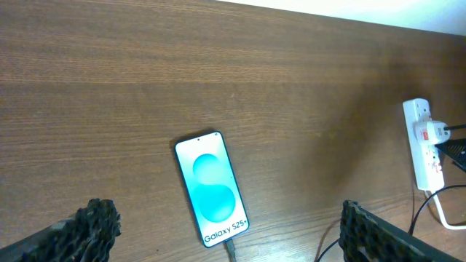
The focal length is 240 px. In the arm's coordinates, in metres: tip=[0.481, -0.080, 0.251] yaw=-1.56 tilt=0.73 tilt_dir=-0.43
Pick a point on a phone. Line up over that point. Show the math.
Phone: pixel (207, 174)
Going straight down, the gripper lands at: (167, 187)
Offset right in the image ≈ 0.056 m
Offset up in the image ≈ 0.019 m
Image right, in the arm's axes = (cos(yaw), sin(yaw)) = (cos(-1.56), sin(-1.56)) = (0.011, -1.000)
Image up, in the arm's axes = (-sin(yaw), cos(yaw)) = (1.000, 0.011)
Move = offset right * image right + offset up * image up = 0.056 * (0.011, -1.000) + 0.019 * (1.000, 0.011) = (0.020, -0.056) m
New position = tip + move = (0.481, -0.080) + (0.020, -0.056) = (0.501, -0.136) m
Length of the move = sqrt(0.020^2 + (-0.056)^2) = 0.059 m
Lined up before the move (within 0.02 m)? 0.059 >= 0.02, so no
